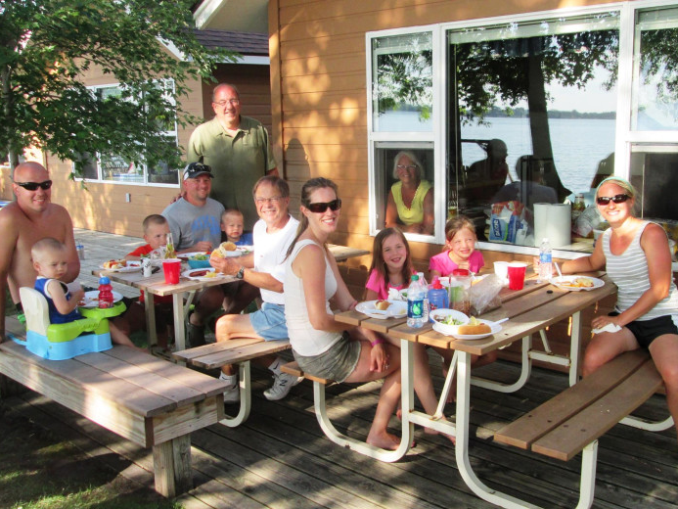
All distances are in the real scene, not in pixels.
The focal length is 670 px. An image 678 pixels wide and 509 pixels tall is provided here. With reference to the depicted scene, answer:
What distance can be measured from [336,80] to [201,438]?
9.61ft

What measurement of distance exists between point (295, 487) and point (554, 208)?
2472mm

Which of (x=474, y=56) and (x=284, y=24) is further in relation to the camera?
(x=284, y=24)

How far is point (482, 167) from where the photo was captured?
4.67 meters

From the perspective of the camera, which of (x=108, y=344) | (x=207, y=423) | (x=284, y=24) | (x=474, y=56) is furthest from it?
(x=284, y=24)

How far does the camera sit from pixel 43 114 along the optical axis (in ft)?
17.6

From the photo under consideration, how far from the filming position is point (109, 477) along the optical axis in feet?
10.6

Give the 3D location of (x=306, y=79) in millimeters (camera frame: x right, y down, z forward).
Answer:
(-263, -1427, 5455)

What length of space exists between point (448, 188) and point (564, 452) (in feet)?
8.81

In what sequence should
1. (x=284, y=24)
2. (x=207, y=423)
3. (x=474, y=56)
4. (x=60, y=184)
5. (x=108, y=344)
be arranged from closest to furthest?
(x=207, y=423), (x=108, y=344), (x=474, y=56), (x=284, y=24), (x=60, y=184)

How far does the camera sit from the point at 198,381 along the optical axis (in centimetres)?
307

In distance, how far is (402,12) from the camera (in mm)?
4704

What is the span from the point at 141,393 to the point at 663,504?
229cm

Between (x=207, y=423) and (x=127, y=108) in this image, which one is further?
(x=127, y=108)

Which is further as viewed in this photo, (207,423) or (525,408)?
(525,408)

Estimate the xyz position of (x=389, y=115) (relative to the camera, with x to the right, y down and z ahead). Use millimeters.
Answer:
(379, -1030, 4948)

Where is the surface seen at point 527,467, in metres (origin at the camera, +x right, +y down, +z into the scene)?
(0.90, 1.01, 3.15)

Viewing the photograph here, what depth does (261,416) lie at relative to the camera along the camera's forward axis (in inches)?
153

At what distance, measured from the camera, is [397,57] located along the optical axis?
190 inches

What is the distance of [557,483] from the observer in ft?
9.82

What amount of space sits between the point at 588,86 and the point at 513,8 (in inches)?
26.8

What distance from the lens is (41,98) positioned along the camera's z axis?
19.0 feet

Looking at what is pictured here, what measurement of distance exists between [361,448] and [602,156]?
7.55 ft
